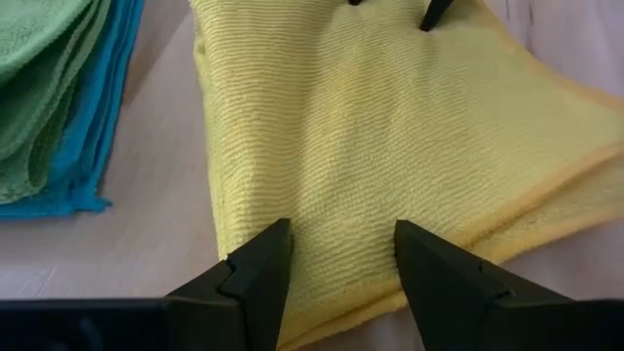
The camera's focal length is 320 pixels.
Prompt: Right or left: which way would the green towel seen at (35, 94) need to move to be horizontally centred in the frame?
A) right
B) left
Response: A

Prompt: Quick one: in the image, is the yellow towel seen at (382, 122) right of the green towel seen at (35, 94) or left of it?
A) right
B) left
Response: A

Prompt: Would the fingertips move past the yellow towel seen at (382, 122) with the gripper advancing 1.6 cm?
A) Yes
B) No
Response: B

